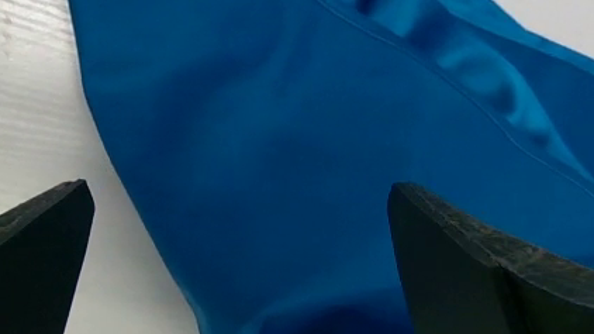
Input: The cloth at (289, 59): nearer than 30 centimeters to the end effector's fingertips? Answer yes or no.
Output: Yes.
